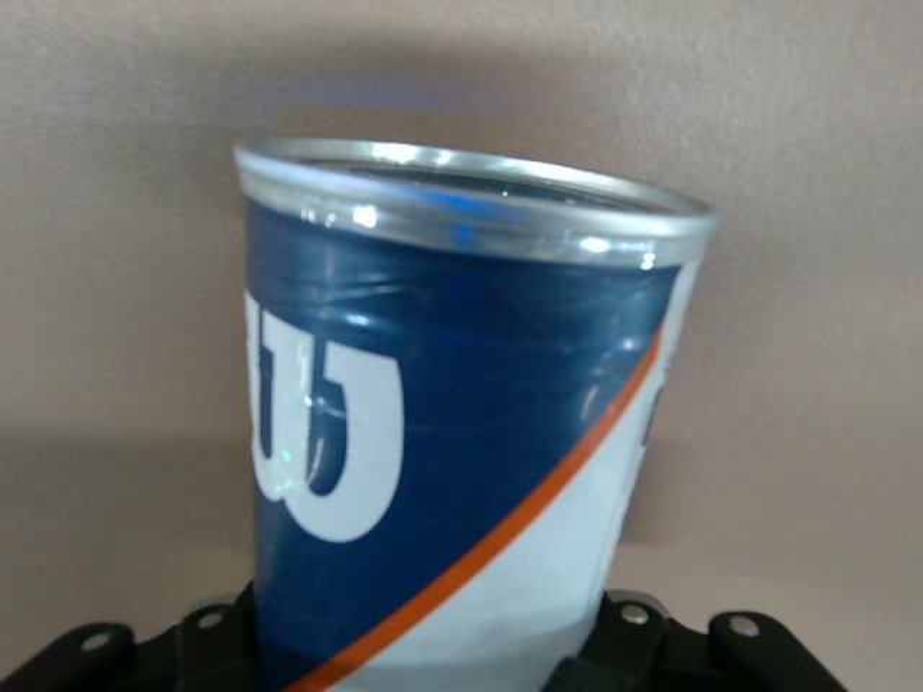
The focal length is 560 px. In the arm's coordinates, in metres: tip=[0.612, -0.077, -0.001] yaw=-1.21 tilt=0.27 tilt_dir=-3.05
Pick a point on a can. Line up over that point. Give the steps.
Can: at (466, 313)
Where the gripper would land: (429, 543)
Gap right in the image ≈ 0.014 m
Gap up in the image ≈ 0.085 m
Image right, in the arm's axes = (cos(yaw), sin(yaw)) = (cos(-1.21), sin(-1.21)) = (0.353, -0.936)
Image up, in the arm's axes = (-sin(yaw), cos(yaw)) = (0.936, 0.353)
Move = gap right × image right + gap up × image up = 0.014 × (0.353, -0.936) + 0.085 × (0.936, 0.353) = (0.085, 0.017) m
Target = tip + move = (0.612, -0.077) + (0.085, 0.017) = (0.697, -0.060) m
Distance to move = √(0.085² + 0.017²) = 0.087 m
Already lined up (within 0.02 m)? 0.087 ≥ 0.02, so no
